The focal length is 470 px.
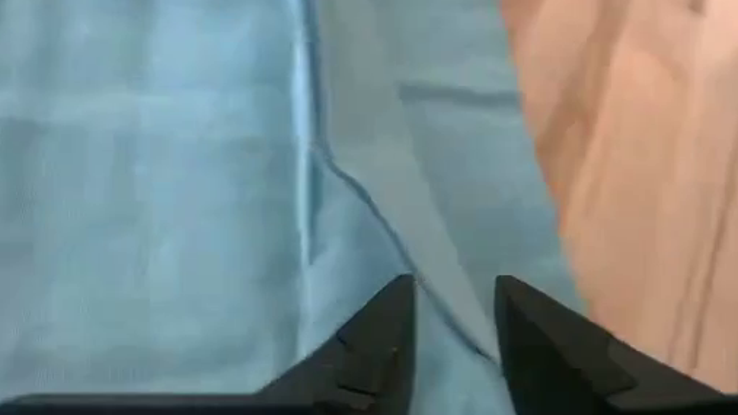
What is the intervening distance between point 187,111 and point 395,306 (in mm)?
136

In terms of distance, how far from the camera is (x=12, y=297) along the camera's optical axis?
6.10 inches

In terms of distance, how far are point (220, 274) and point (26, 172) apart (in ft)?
0.24

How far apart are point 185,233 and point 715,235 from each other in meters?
0.23

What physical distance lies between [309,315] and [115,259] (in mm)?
66

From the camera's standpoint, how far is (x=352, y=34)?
205 millimetres

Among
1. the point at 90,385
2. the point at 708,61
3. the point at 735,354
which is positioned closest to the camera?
the point at 90,385

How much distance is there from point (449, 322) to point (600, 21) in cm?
17.4

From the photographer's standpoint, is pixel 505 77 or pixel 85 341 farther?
pixel 505 77

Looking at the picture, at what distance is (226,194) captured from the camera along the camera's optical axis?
17.8 cm

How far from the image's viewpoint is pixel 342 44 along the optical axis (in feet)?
0.66

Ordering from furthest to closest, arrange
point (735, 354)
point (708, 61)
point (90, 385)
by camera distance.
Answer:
point (708, 61), point (735, 354), point (90, 385)

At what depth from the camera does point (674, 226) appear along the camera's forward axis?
7.89 inches

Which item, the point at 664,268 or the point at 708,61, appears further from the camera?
the point at 708,61

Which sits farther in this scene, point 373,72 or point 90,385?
point 373,72

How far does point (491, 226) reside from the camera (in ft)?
0.62

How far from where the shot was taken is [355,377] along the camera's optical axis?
0.200 feet

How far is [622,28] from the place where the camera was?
0.23 metres

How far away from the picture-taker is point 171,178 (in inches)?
6.95

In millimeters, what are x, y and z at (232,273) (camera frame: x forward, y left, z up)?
(168, 47, -23)

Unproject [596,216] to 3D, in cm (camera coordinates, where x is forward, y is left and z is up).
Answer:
(19.6, -9.8, -0.4)

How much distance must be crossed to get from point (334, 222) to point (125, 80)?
0.10 m

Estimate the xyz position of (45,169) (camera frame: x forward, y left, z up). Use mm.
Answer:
(170, 110, 13)
